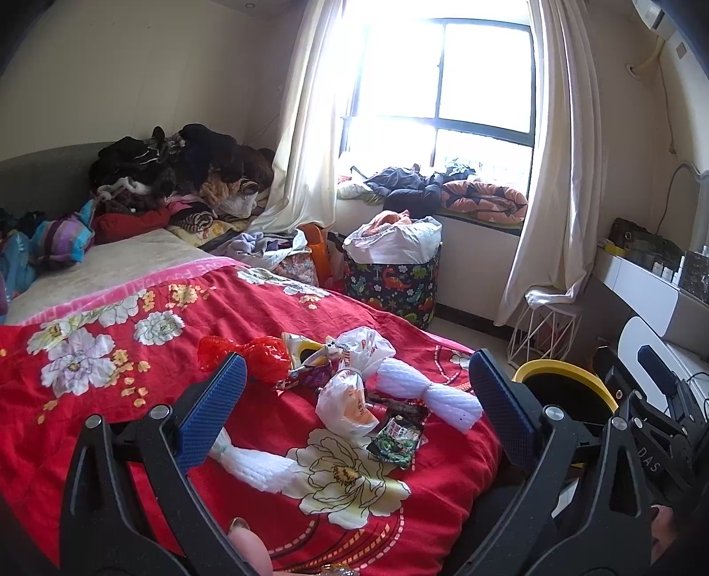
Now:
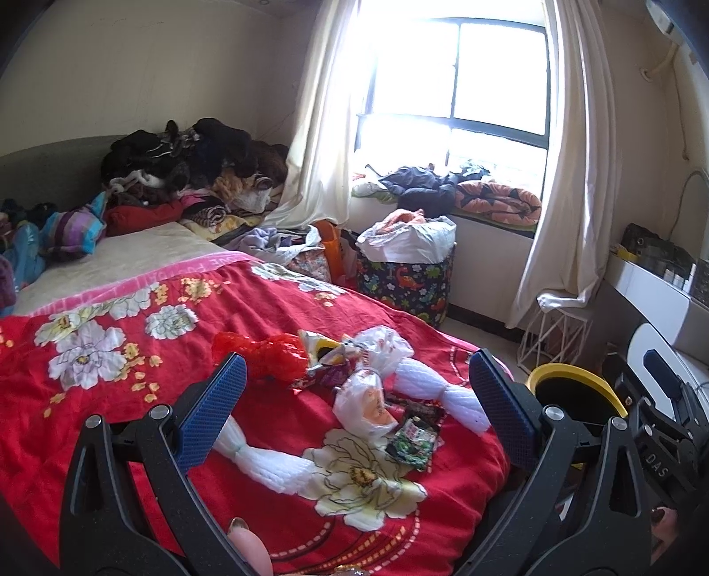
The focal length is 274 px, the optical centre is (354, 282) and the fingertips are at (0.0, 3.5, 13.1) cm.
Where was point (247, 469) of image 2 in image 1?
[231, 469]
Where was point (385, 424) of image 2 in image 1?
[366, 423]
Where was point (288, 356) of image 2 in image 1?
[270, 357]
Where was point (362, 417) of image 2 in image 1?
[342, 416]
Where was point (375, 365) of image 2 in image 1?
[357, 366]
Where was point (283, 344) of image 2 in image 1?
[265, 347]
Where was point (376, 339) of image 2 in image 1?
[358, 340]
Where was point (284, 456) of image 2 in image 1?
[268, 455]
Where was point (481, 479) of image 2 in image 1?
[467, 476]
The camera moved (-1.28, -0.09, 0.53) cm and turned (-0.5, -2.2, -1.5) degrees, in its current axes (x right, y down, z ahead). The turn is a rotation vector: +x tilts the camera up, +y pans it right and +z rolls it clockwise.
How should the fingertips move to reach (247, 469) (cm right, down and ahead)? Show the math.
Match in image 1: (231, 469)
Lens distortion: too large to triangulate
Depth ≈ 18.6 cm
Right of the camera ≈ -9.5 cm
Down from the camera ≈ 16.6 cm
From the fingertips = (right, down, depth) − fingertips = (-9.5, 16.6, 18.6) − (0.0, 3.5, 13.1) = (-9.5, 13.1, 5.5) cm
Would closing now pinch that exact spot? no
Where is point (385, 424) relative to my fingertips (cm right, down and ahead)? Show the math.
Match in image 1: (366, 423)
Lens distortion: too large to triangulate
Depth ≈ 25.0 cm
Right of the camera ≈ 3.2 cm
Down from the camera ≈ 14.5 cm
From the fingertips = (right, down, depth) − fingertips = (3.2, 14.5, 25.0) − (0.0, 3.5, 13.1) = (3.2, 11.0, 11.9) cm
Would closing now pinch that exact spot? no
